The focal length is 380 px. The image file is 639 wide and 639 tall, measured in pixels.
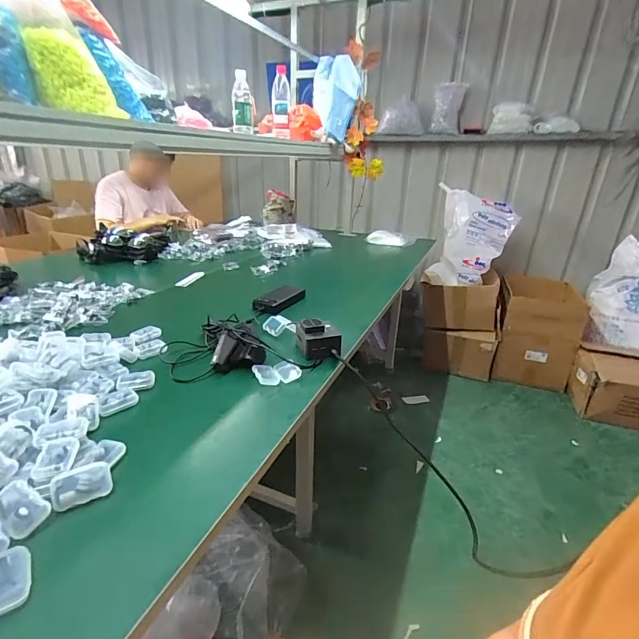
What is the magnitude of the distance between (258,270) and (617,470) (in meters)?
1.501

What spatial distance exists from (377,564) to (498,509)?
0.461 m

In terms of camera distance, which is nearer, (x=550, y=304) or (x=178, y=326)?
(x=178, y=326)

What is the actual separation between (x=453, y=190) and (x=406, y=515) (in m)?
1.577

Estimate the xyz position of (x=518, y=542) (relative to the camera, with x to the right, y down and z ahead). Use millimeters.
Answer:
(599, 672, 1129)

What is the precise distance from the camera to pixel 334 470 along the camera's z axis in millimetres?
1361

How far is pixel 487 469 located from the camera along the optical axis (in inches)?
56.08

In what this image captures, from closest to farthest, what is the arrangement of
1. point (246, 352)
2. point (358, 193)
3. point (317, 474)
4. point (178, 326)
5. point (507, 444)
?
point (246, 352), point (178, 326), point (317, 474), point (507, 444), point (358, 193)

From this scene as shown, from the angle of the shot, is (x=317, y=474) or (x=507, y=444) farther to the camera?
(x=507, y=444)

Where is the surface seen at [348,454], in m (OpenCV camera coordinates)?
(0.112, 0.515, 1.431)

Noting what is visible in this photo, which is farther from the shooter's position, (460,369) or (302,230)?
(460,369)

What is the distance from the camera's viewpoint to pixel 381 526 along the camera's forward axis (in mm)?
1222

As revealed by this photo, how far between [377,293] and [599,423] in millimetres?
1140

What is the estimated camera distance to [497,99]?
182.5cm

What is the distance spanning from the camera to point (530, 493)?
1.320 meters

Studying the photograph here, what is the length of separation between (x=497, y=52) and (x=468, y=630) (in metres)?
2.196

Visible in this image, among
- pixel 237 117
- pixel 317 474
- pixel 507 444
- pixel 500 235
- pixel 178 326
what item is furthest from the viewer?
pixel 500 235

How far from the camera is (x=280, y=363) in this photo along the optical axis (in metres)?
0.665

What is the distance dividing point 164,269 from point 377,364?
4.012ft

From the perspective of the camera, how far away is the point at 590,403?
168.5 centimetres

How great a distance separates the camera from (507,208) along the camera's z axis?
190.7 cm

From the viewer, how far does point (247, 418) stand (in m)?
0.560

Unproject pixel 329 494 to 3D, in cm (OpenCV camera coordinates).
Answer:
(3.5, 59.2, 127.2)
